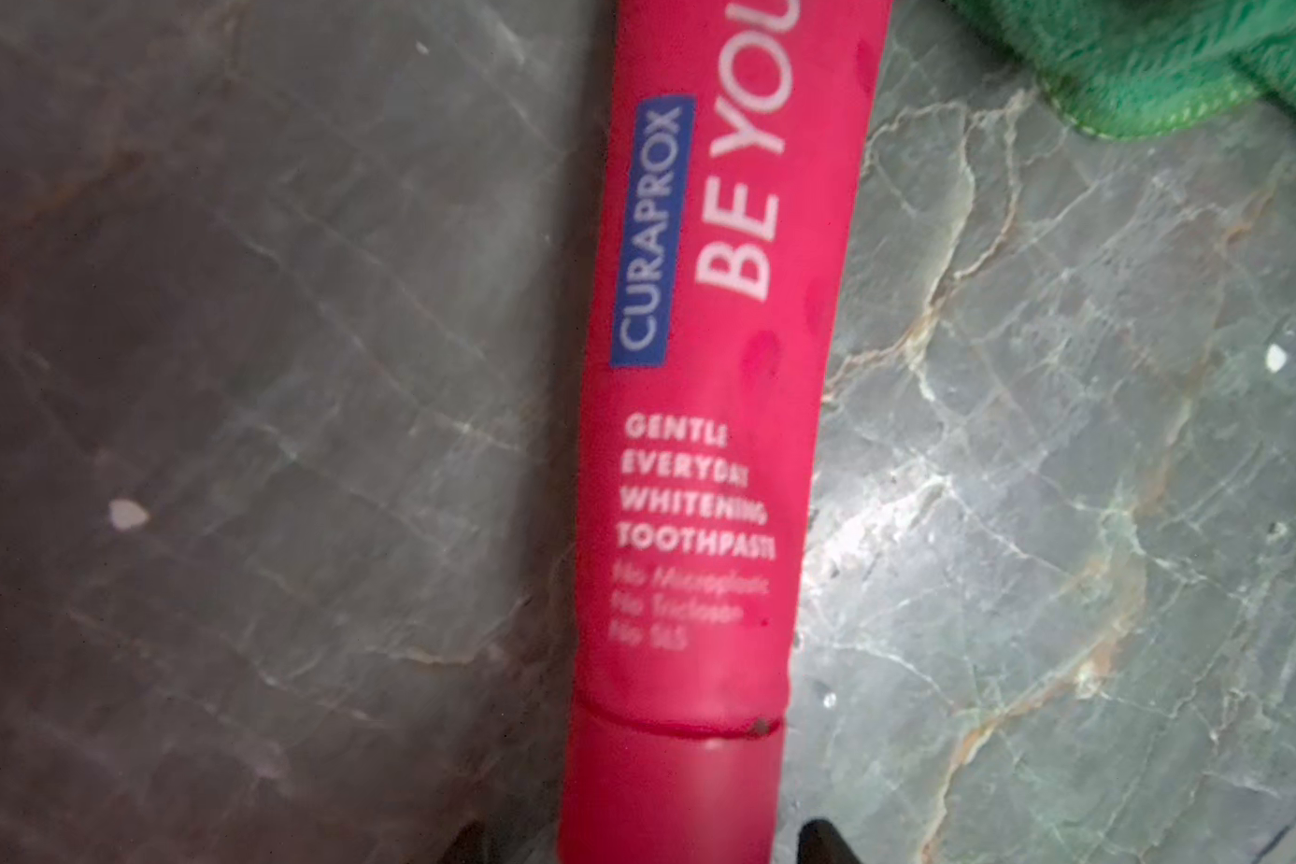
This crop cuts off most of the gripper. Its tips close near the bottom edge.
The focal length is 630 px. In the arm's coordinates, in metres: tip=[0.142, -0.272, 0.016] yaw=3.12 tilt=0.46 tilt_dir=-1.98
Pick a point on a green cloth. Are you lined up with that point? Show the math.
Green cloth: pixel (1092, 6)
Where the gripper would land: (639, 824)
Gap right in the image ~ 0.066 m
Gap up in the image ~ 0.119 m
Image right, in the arm's axes = (cos(yaw), sin(yaw)) = (cos(3.12), sin(3.12)) = (-1.000, 0.022)
Image up, in the arm's axes = (-sin(yaw), cos(yaw)) = (-0.022, -1.000)
Move = gap right * image right + gap up * image up = 0.066 * (-1.000, 0.022) + 0.119 * (-0.022, -1.000) = (-0.069, -0.118) m
Target = tip + move = (0.142, -0.272) + (-0.069, -0.118) = (0.073, -0.390) m
Distance to move = sqrt((-0.069)**2 + (-0.118)**2) = 0.137 m
Lined up (within 0.02 m)? 0.137 >= 0.02, so no
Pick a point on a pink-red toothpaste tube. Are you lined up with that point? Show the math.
Pink-red toothpaste tube: pixel (749, 25)
Where the gripper would land: (639, 824)
Gap right in the image ~ 0.011 m
Gap up in the image ~ 0.106 m
Image right, in the arm's axes = (cos(yaw), sin(yaw)) = (cos(3.12), sin(3.12)) = (-1.000, 0.022)
Image up, in the arm's axes = (-sin(yaw), cos(yaw)) = (-0.022, -1.000)
Move = gap right * image right + gap up * image up = 0.011 * (-1.000, 0.022) + 0.106 * (-0.022, -1.000) = (-0.013, -0.106) m
Target = tip + move = (0.142, -0.272) + (-0.013, -0.106) = (0.129, -0.378) m
Distance to move = sqrt((-0.013)**2 + (-0.106)**2) = 0.107 m
Lined up (within 0.02 m)? 0.107 >= 0.02, so no
